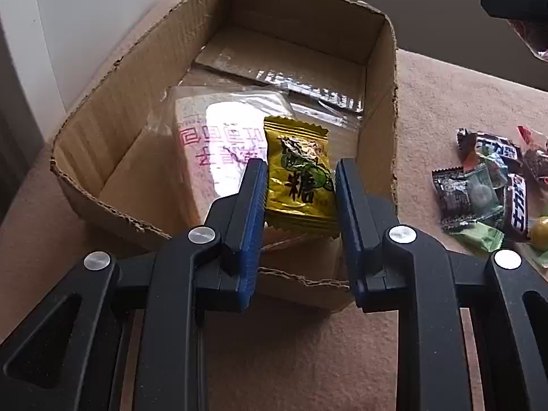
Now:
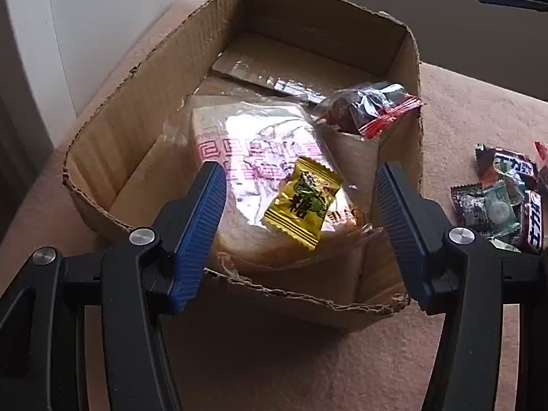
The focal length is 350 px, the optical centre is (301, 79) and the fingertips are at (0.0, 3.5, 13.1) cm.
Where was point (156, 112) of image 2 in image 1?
[139, 103]
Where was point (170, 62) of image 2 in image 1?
[152, 55]
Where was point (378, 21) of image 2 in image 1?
[357, 11]
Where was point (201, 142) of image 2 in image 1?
[182, 130]
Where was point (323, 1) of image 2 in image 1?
out of view
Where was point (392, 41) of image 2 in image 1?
[371, 29]
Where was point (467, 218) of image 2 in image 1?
[448, 202]
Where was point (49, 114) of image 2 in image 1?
[39, 109]
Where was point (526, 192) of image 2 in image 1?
[509, 175]
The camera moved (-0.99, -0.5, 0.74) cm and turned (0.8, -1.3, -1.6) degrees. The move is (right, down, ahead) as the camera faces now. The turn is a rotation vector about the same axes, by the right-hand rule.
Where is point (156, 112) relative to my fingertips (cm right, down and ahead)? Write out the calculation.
Match in image 1: (139, 103)
Lens distortion: too large to triangulate
Depth ≈ 21.8 cm
Right of the camera ≈ -9.7 cm
Down from the camera ≈ 2.2 cm
Offset = (right, down, depth) - fingertips = (-9.7, 2.2, 21.8) - (0.0, 3.5, 13.1) = (-9.7, -1.3, 8.7) cm
Between the fingers? no
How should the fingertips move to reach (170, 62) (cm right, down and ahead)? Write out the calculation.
Match in image 1: (152, 55)
Lens distortion: small
Corrected for the turn = (152, 55) rotated by (-0.8, 1.3, 1.6) degrees = (162, 56)
Disparity in x = 162 - 170 = -8 px, too small to triangulate
Depth ≈ 22.5 cm
Right of the camera ≈ -8.9 cm
Down from the camera ≈ -1.2 cm
Offset = (right, down, depth) - fingertips = (-8.9, -1.2, 22.5) - (0.0, 3.5, 13.1) = (-8.9, -4.7, 9.4) cm
Between the fingers? no
